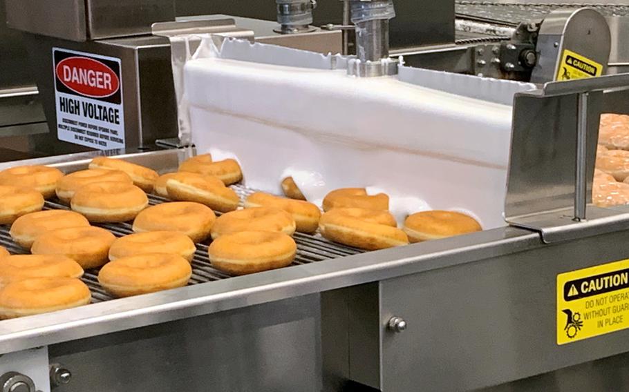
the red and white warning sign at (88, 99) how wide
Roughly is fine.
Approx. 0.1 meters.

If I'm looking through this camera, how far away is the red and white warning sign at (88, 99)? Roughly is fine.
Approx. 2.2 meters.

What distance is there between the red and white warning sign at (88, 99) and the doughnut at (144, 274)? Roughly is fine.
Approx. 0.7 meters.

